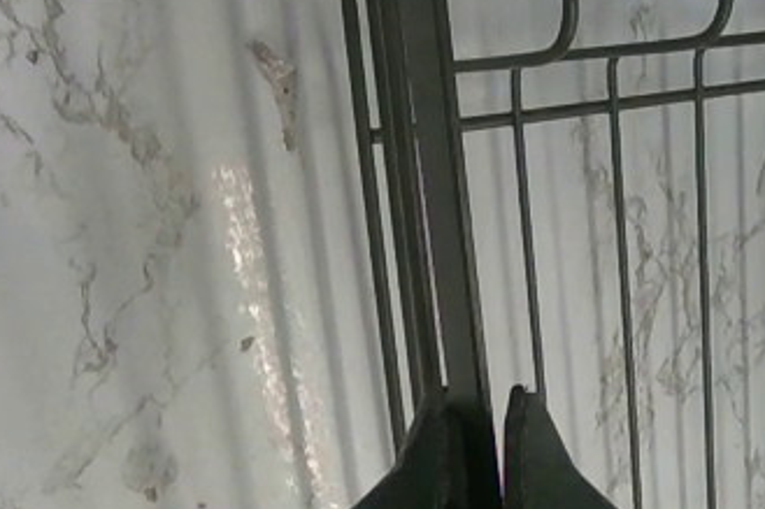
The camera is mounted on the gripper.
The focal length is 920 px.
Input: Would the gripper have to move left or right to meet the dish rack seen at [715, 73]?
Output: right
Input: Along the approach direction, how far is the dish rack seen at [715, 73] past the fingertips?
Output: roughly 15.6 centimetres
